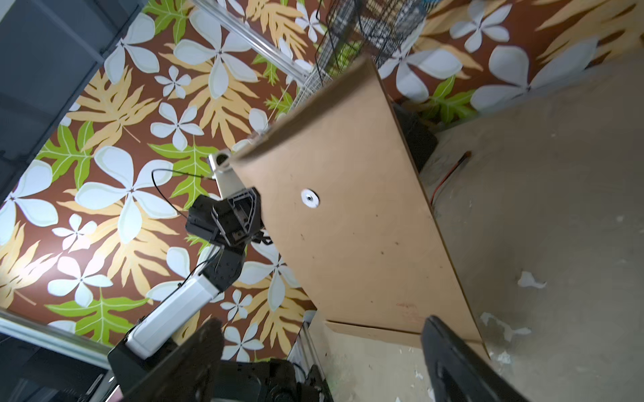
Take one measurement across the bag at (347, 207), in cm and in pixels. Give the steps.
True size ≈ 29.6 cm
Edges: (297, 107), (418, 346)
Size in pixels = √((418 − 297)² + (346 − 107)²) = 268 px
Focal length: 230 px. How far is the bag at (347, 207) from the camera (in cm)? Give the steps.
Distance = focal length × true size / size in pixels = 230 × 29.6 / 268 = 25.4 cm
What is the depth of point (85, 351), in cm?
64.1
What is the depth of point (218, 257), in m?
0.421
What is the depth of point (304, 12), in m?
0.583
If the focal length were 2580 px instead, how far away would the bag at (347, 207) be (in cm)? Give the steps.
Distance = focal length × true size / size in pixels = 2580 × 29.6 / 268 = 285.0 cm
